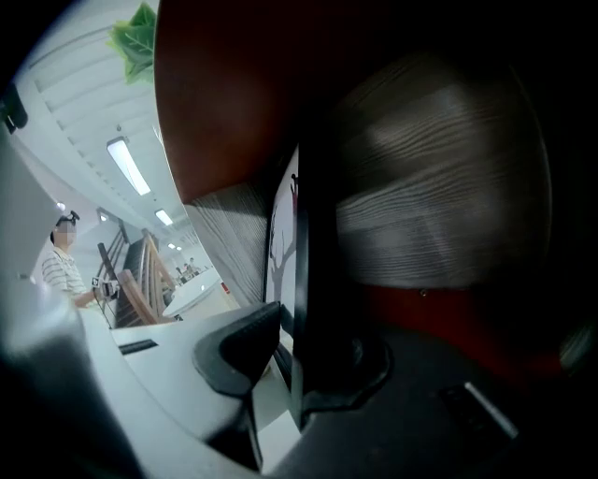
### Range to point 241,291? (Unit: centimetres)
~17.9 cm

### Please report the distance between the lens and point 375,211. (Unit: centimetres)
~11.9 cm

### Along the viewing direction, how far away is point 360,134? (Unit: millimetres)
~98 mm

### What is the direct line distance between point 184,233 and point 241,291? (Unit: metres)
~5.532 m

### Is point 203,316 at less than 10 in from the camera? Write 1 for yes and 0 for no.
0

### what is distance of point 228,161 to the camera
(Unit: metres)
~0.120 m

